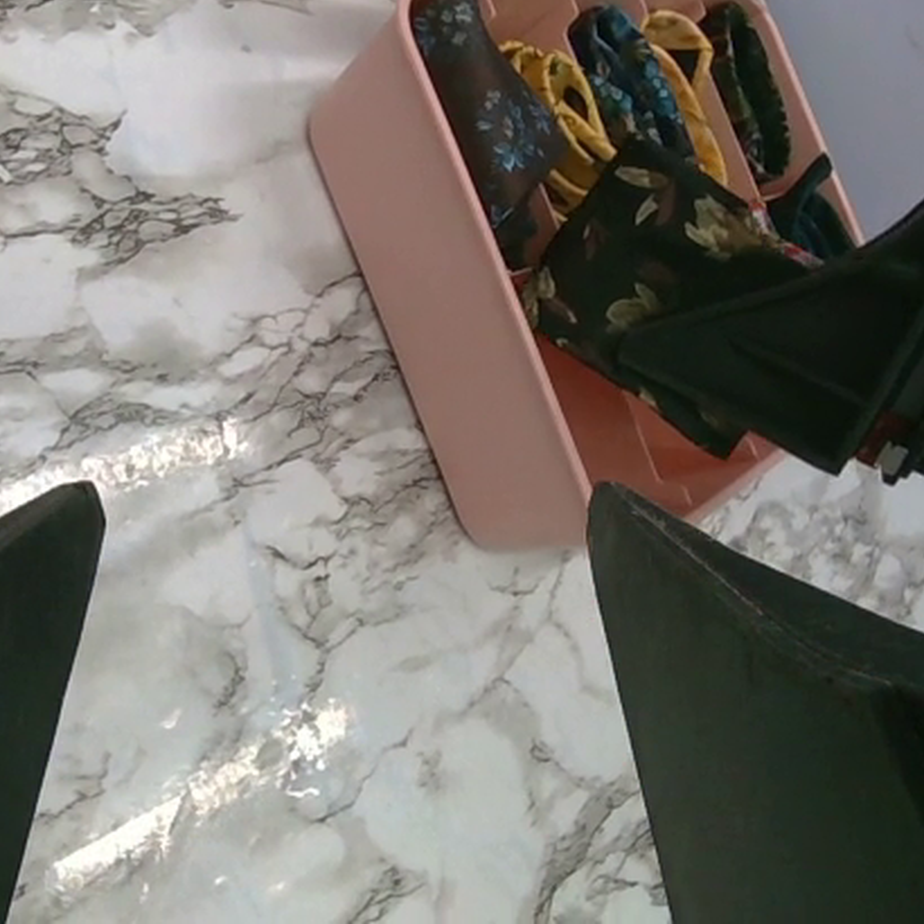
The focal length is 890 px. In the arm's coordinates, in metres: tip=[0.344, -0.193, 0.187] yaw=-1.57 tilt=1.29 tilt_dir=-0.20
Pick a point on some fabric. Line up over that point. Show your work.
Fabric: pixel (508, 134)
Where the gripper would land: (48, 605)
Gap right in the image ~ 0.111 m
Gap up in the image ~ 0.163 m
Image right, in the arm's axes = (cos(yaw), sin(yaw)) = (cos(-1.57), sin(-1.57)) = (0.001, -1.000)
Image up, in the arm's axes = (-sin(yaw), cos(yaw)) = (1.000, 0.001)
Move = gap right * image right + gap up * image up = 0.111 * (0.001, -1.000) + 0.163 * (1.000, 0.001) = (0.163, -0.111) m
Goal = tip + move = (0.344, -0.193) + (0.163, -0.111) = (0.507, -0.304) m
Distance to move = sqrt(0.163**2 + (-0.111)**2) = 0.197 m
Lined up already (within 0.02 m)? 0.197 >= 0.02, so no
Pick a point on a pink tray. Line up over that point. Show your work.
Pink tray: pixel (521, 422)
Where the gripper would land: (48, 605)
Gap right in the image ~ 0.146 m
Gap up in the image ~ 0.071 m
Image right, in the arm's axes = (cos(yaw), sin(yaw)) = (cos(-1.57), sin(-1.57)) = (0.001, -1.000)
Image up, in the arm's axes = (-sin(yaw), cos(yaw)) = (1.000, 0.001)
Move = gap right * image right + gap up * image up = 0.146 * (0.001, -1.000) + 0.071 * (1.000, 0.001) = (0.071, -0.146) m
Goal = tip + move = (0.344, -0.193) + (0.071, -0.146) = (0.415, -0.339) m
Distance to move = sqrt(0.071**2 + (-0.146)**2) = 0.162 m
Lined up already (within 0.02 m)? 0.162 >= 0.02, so no
